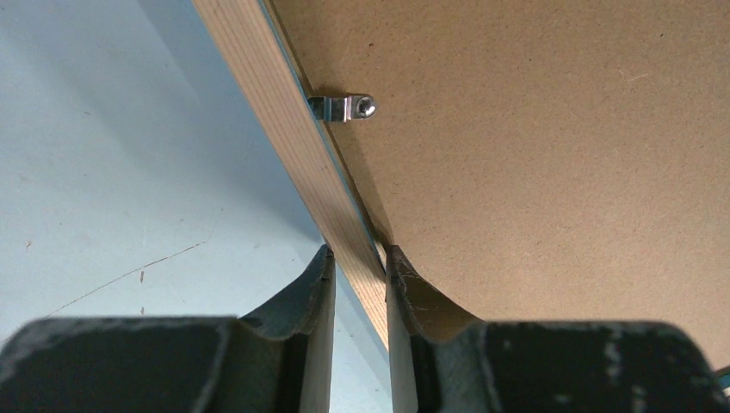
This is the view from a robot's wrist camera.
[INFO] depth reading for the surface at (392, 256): 5.0 inches
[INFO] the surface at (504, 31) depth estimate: 4.7 inches
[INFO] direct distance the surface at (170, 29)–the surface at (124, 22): 0.5 inches
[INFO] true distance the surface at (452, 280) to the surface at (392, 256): 2.2 inches
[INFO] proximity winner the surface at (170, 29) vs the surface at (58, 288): the surface at (170, 29)
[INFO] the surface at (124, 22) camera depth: 4.1 inches
